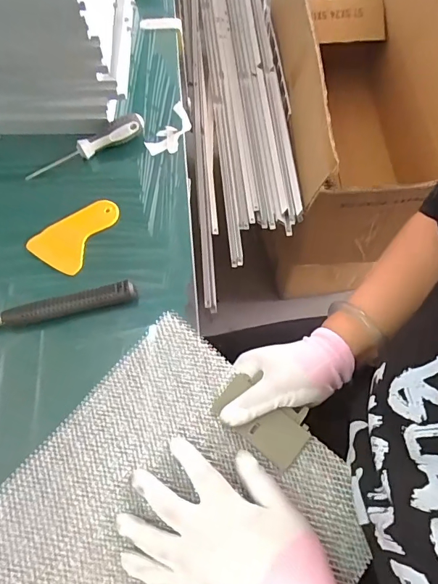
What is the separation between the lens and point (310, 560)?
0.30m

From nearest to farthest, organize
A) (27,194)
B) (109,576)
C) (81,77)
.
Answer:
1. (109,576)
2. (81,77)
3. (27,194)

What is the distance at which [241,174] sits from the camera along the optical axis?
0.73 metres

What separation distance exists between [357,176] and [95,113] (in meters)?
0.68

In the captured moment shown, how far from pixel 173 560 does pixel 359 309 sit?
10.62 inches

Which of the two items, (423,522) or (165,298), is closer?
(423,522)

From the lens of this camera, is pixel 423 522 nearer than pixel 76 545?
Yes

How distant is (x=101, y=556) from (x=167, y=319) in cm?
20.9

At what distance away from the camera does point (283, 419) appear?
1.271 feet

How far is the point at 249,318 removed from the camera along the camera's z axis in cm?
119.4

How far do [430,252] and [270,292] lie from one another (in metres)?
0.83

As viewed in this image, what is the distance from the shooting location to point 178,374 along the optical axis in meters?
0.41

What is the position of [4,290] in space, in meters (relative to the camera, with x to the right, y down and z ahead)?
(-0.441, -0.004, 0.870)

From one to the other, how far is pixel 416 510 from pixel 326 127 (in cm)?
54.5

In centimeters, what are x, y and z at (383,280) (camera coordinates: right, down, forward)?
(16.2, -1.1, 41.7)

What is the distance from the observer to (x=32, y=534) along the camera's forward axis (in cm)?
35.6

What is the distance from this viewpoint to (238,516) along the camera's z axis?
1.079 ft

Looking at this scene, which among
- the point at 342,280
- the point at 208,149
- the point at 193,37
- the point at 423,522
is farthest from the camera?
the point at 342,280

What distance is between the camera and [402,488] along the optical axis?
0.25m

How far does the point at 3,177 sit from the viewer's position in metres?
0.63

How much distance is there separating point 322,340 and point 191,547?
204 millimetres

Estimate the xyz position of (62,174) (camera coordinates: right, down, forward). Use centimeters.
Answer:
(-22.8, -17.1, 61.5)

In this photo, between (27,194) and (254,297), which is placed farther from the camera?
(254,297)
